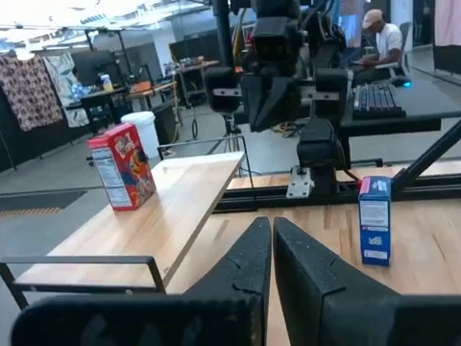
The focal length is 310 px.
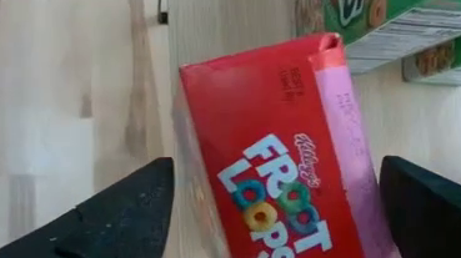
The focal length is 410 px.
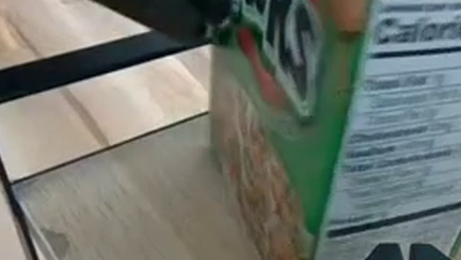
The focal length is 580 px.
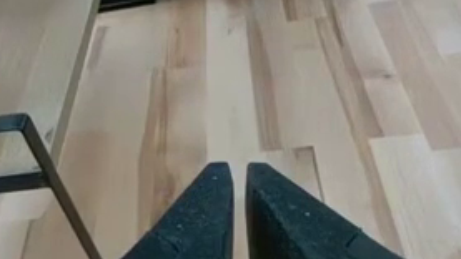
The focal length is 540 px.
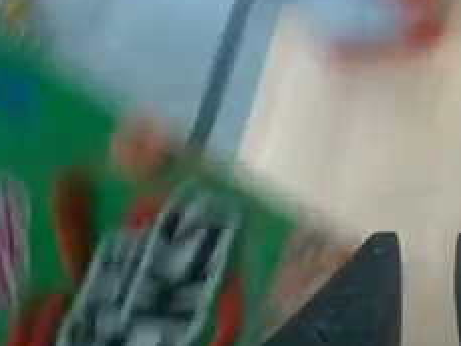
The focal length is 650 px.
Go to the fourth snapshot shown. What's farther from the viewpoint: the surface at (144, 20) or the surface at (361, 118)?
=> surface at (144, 20)
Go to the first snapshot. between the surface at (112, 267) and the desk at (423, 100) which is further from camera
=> desk at (423, 100)
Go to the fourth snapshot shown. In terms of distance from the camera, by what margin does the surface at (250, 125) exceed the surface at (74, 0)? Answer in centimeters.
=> 9.6
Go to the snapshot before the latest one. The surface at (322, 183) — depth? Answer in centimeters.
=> 42.1
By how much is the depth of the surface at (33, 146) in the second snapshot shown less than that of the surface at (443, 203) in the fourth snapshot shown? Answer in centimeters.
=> 5.8
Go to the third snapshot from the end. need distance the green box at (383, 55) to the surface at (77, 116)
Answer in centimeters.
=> 35.2
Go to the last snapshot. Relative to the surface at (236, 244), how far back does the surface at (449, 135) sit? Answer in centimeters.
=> 4.4
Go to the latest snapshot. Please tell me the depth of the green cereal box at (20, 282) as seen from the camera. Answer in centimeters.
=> 10.7
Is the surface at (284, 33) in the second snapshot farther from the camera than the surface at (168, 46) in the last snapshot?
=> No.
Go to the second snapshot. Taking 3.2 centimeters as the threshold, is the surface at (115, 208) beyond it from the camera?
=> Yes.
